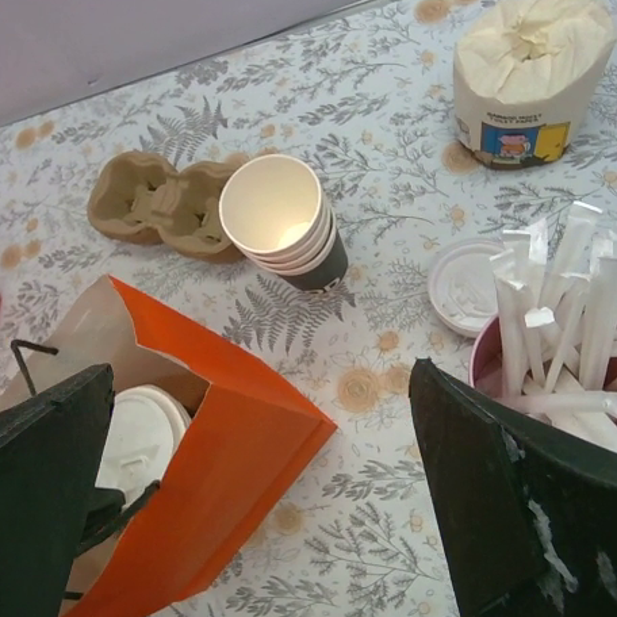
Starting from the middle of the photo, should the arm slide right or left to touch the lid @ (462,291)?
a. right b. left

a

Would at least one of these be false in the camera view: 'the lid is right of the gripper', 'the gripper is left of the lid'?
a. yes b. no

b

